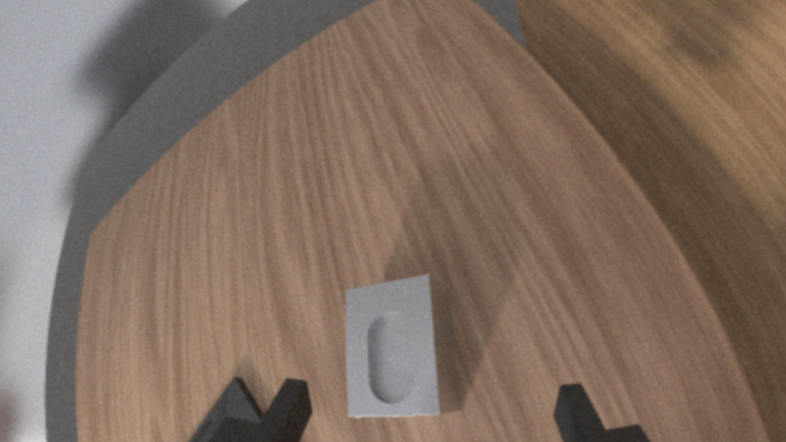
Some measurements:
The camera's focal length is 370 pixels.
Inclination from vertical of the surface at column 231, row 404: 90°
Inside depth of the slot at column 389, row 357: 0.3 inches
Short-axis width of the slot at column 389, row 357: 1.2 inches
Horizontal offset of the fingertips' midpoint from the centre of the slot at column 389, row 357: 2.2 inches
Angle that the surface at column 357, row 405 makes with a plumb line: 90°
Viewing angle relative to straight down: 37°
